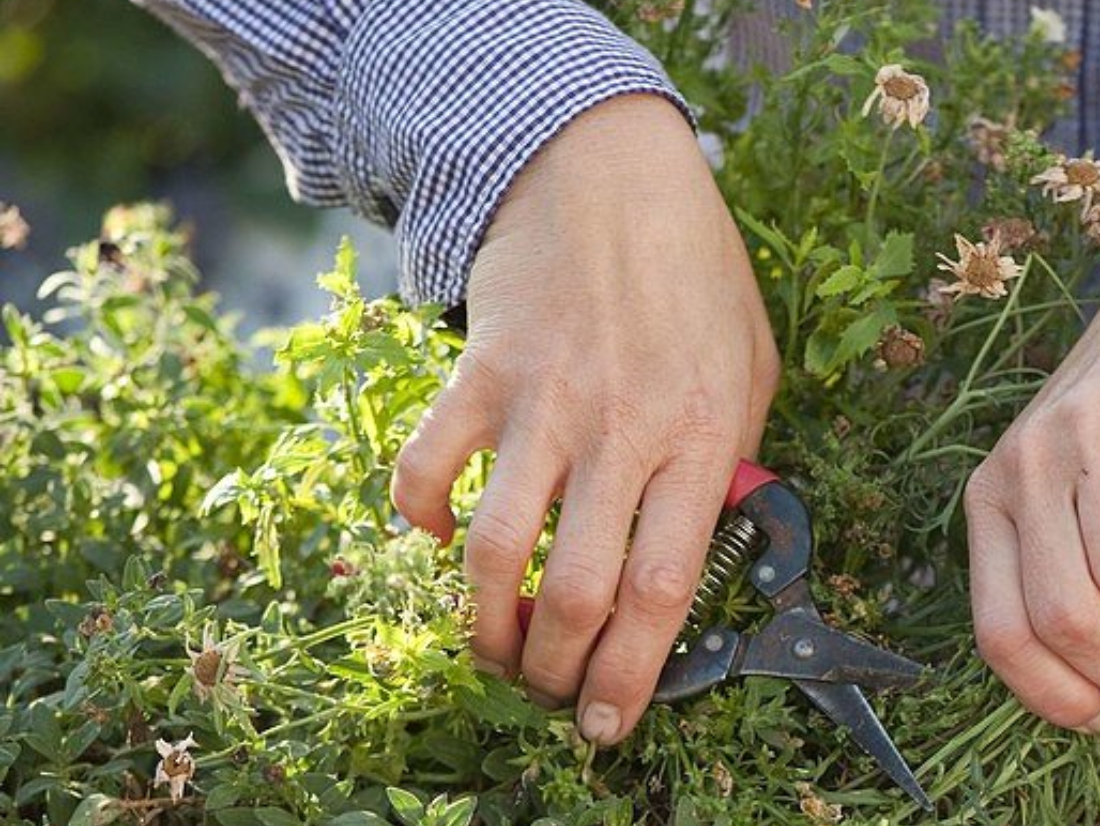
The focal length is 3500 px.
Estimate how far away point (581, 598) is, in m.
0.908
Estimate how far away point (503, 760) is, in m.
0.935
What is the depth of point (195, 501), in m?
1.068
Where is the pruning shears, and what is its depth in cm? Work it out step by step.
Location: (788, 630)
Edge pixels: (711, 540), (934, 807)
Size in pixels = √((934 − 711)² + (807 − 540)²) = 348 px
True size ≈ 9.2 cm
Depth = focal length × true size / size in pixels = 3500 × 9.2 / 348 = 92.5 cm
